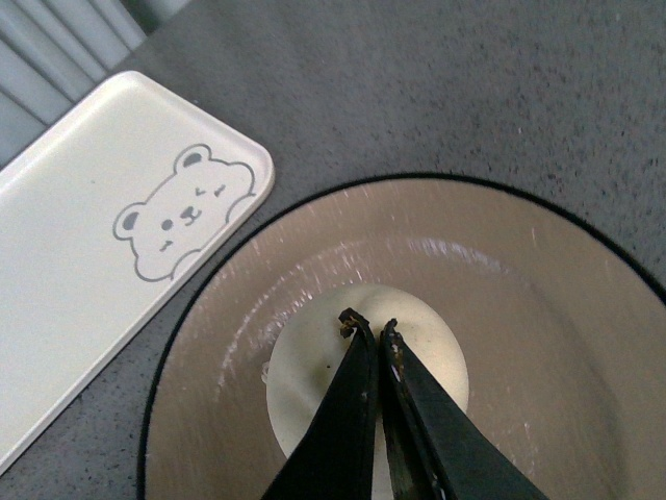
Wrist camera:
[request] Need depth of the surface at (97, 273) from the camera.
(a) 9.9 centimeters (b) 17.7 centimeters (c) 31.6 centimeters
[reply] c
[request] From where this photo was taken, how far away is the surface at (340, 111)?
(a) 31.9 centimeters (b) 56.1 centimeters
[reply] a
[request] Distance between the surface at (340, 111) and the surface at (278, 344) please
(a) 8.9 centimeters (b) 14.8 centimeters (c) 24.5 centimeters
[reply] c
[request] What's the as-the-crow-flies distance from the surface at (97, 273) to the surface at (421, 318)?
(a) 15.9 centimeters (b) 52.7 centimeters (c) 28.9 centimeters
[reply] c
[request] In this picture, how far from the camera is the surface at (19, 285)?
(a) 21.3 centimeters (b) 33.6 centimeters (c) 53.0 centimeters (d) 13.5 centimeters
[reply] b
[request] Which would the camera see as farther away: the surface at (45, 39) or the surface at (421, 318)?
(a) the surface at (421, 318) (b) the surface at (45, 39)
[reply] b
[request] Give the range difference of the surface at (512, 107) relative to the surface at (278, 344).
(a) 27.8 centimeters (b) 49.8 centimeters (c) 15.5 centimeters (d) 8.6 centimeters
[reply] c
